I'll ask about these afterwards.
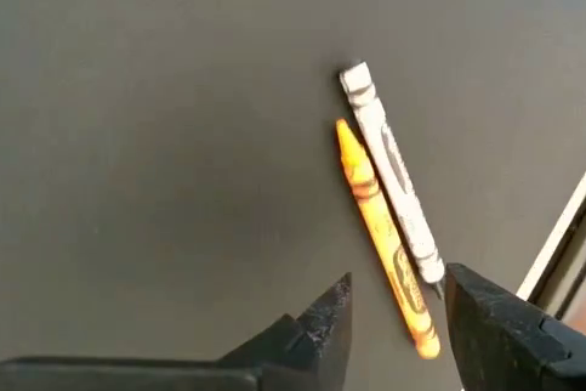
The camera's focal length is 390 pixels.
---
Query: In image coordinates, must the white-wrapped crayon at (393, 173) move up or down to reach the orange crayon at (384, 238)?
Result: Down.
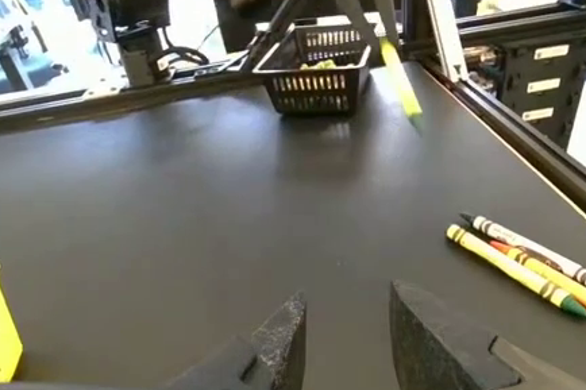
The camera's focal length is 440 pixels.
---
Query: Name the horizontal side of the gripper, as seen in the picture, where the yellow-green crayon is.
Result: Right.
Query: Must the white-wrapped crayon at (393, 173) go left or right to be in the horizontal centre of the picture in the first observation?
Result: Left.
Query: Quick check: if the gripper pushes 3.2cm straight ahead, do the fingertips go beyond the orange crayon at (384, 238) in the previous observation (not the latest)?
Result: Yes.
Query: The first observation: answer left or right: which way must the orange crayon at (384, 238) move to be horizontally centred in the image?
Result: Left.
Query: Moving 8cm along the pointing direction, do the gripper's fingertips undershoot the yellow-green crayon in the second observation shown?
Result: Yes.
